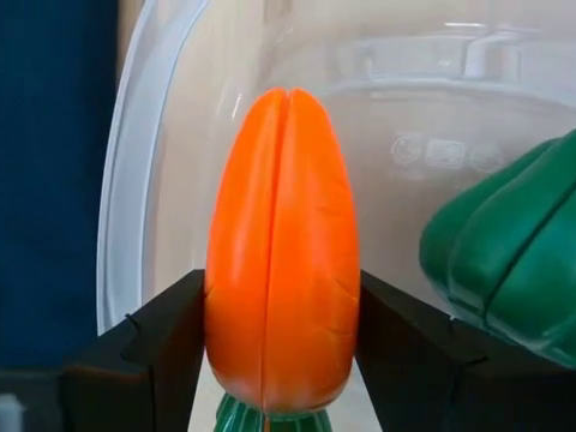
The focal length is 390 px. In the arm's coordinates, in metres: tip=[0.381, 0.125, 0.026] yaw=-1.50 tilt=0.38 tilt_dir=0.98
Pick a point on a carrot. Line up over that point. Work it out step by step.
Carrot: pixel (281, 263)
Where the gripper would land: (274, 283)
Gap right in the picture ≈ 0.007 m
Gap up in the picture ≈ 0.014 m
Picture right, in the arm's axes = (cos(yaw), sin(yaw)) = (cos(-1.50), sin(-1.50)) = (0.071, -0.997)
Picture up, in the arm's axes = (-sin(yaw), cos(yaw)) = (0.997, 0.071)
Move = gap right × picture right + gap up × picture up = 0.007 × (0.071, -0.997) + 0.014 × (0.997, 0.071) = (0.014, -0.006) m
New position = tip + move = (0.381, 0.125) + (0.014, -0.006) = (0.395, 0.119) m
Distance to move = √(0.014² + (-0.006)²) = 0.015 m
Already lined up (within 0.02 m)? 0.015 < 0.02, so yes
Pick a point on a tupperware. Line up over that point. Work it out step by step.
Tupperware: pixel (449, 82)
Where the gripper would land: (274, 283)
Gap right in the picture ≈ 0.046 m
Gap up in the picture ≈ 0.058 m
Picture right, in the arm's axes = (cos(yaw), sin(yaw)) = (cos(-1.50), sin(-1.50)) = (0.071, -0.997)
Picture up, in the arm's axes = (-sin(yaw), cos(yaw)) = (0.997, 0.071)
Move = gap right × picture right + gap up × picture up = 0.046 × (0.071, -0.997) + 0.058 × (0.997, 0.071) = (0.061, -0.042) m
New position = tip + move = (0.381, 0.125) + (0.061, -0.042) = (0.442, 0.083) m
Distance to move = √(0.061² + (-0.042)²) = 0.074 m
Already lined up (within 0.02 m)? 0.074 ≥ 0.02, so no
